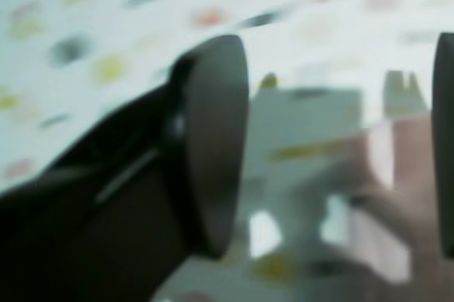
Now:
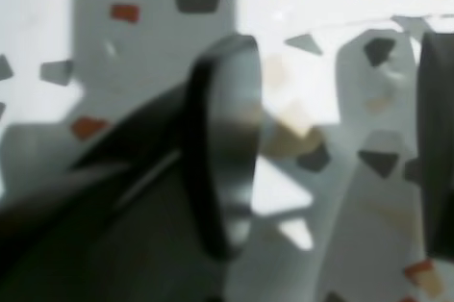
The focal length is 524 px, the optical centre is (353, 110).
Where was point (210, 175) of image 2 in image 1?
on the gripper
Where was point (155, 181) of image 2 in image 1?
on the gripper
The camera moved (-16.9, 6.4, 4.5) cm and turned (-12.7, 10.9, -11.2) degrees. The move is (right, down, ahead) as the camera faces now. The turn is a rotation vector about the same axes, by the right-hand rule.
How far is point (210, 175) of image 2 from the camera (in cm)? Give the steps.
Same point in image 1: it moves with the camera, so can't triangulate
Depth by eye ≈ 8.6 cm
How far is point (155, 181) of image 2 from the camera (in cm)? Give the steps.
Same point in image 1: it moves with the camera, so can't triangulate
Depth by eye ≈ 7.7 cm
